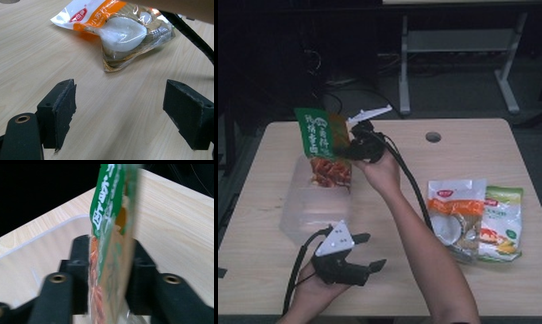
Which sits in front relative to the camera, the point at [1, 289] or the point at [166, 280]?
the point at [166, 280]
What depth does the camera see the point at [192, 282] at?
about 24.9 cm
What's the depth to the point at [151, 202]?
about 36.7 cm
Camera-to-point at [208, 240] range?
about 28.9 cm
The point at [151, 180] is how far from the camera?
about 41.5 cm
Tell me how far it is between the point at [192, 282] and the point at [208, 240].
about 7.9 cm
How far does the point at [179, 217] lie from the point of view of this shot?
about 32.8 cm
